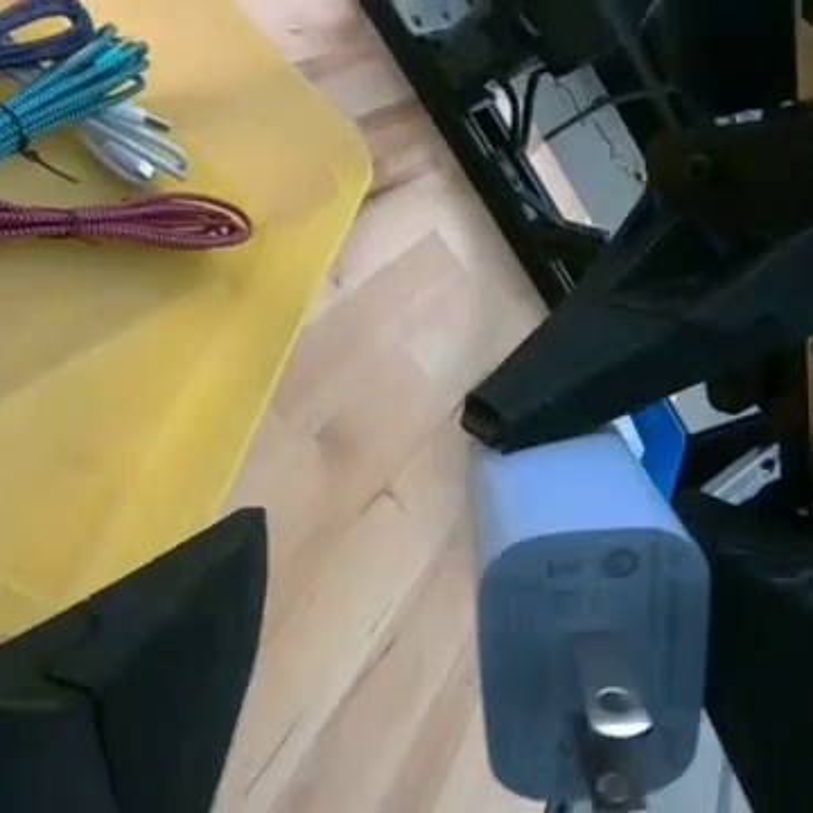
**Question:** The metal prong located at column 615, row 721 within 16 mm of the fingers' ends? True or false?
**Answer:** False.

